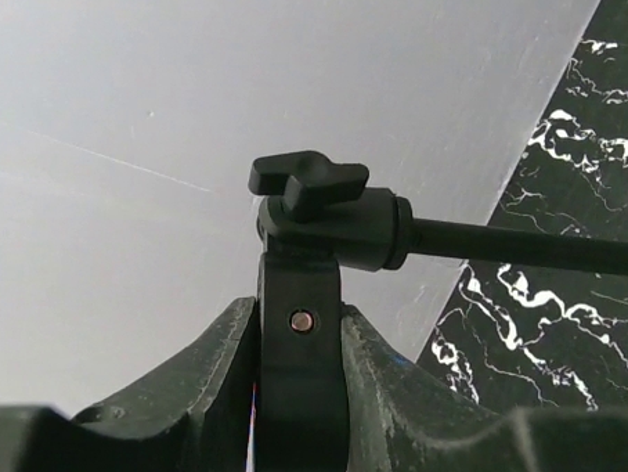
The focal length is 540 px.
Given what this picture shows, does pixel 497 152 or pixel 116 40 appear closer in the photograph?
pixel 116 40

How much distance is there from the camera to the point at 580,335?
42.4 centimetres

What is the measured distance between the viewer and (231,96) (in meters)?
0.447

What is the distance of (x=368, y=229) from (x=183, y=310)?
40.1cm

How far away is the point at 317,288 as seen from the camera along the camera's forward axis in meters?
0.131

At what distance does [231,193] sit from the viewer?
1.571ft

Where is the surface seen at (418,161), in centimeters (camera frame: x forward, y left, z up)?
(51.2, -9.8, 7.0)

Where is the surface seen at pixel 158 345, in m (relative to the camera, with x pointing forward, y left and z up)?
(0.516, 0.150, -0.105)

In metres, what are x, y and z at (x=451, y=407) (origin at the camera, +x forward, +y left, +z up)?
(0.077, -0.020, -0.025)

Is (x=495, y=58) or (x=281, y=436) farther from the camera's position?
(x=495, y=58)

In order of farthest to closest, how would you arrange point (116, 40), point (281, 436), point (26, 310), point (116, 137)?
point (26, 310) > point (116, 137) > point (116, 40) > point (281, 436)

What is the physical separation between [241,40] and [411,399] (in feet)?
1.314

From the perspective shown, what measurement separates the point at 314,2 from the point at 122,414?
0.421 meters

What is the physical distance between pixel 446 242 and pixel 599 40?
0.424 meters

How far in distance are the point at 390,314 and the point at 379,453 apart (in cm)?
50.9

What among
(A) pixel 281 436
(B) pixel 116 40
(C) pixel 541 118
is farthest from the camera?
(C) pixel 541 118

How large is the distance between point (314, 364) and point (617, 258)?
0.104m

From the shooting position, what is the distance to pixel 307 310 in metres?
0.129

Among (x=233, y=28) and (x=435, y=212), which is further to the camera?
(x=435, y=212)

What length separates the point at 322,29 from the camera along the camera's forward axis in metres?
0.445

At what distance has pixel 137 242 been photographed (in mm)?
472

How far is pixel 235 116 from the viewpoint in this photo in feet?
1.489

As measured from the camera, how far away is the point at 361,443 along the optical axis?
93 millimetres
